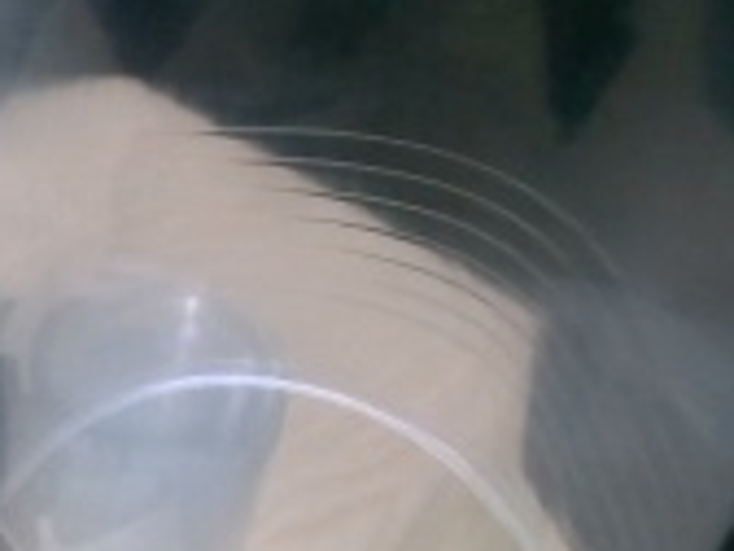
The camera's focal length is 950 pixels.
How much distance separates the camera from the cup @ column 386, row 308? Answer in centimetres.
Roughly 6.0 centimetres.
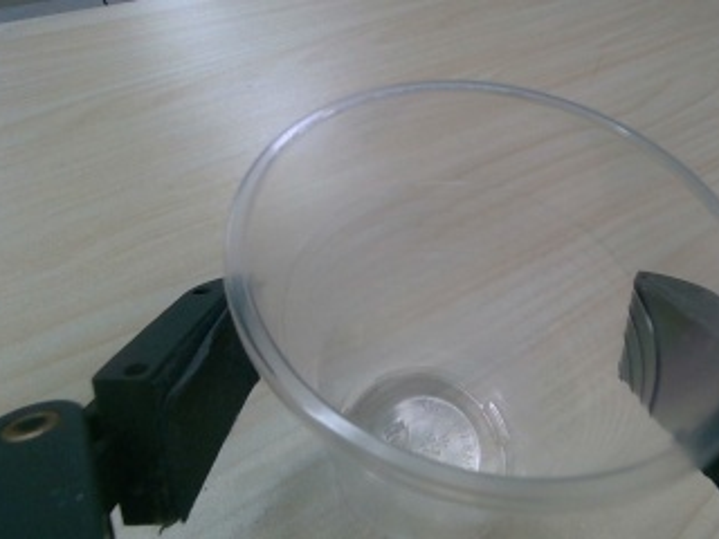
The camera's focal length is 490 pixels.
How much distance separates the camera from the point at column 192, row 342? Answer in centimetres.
Roughly 7.5 centimetres.
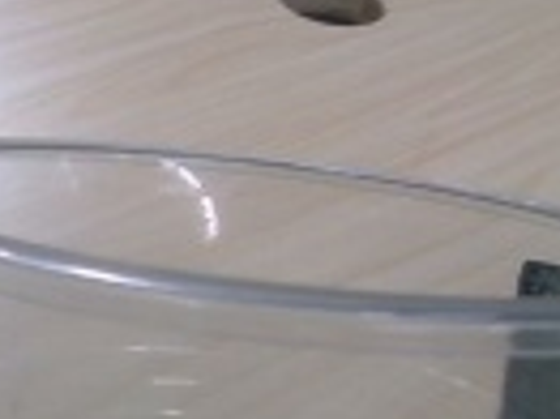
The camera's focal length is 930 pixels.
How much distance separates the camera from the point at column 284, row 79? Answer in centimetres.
Roughly 37.9 centimetres.
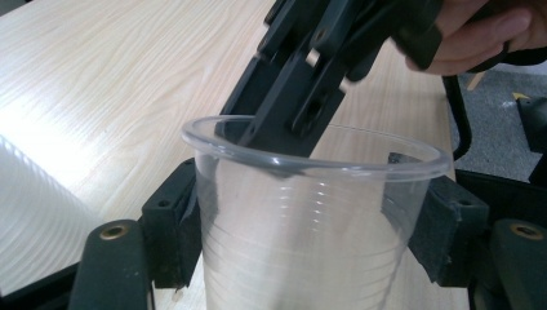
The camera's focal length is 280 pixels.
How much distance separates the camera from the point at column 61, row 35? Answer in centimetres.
Roughly 36.3 centimetres.
